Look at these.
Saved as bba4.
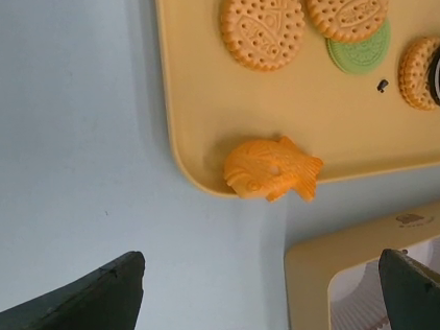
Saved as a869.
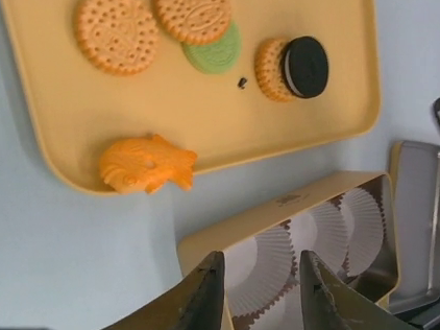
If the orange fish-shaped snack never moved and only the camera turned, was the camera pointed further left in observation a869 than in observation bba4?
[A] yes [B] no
[B] no
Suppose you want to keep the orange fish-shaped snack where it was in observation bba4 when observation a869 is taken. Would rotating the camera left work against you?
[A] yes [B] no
[B] no
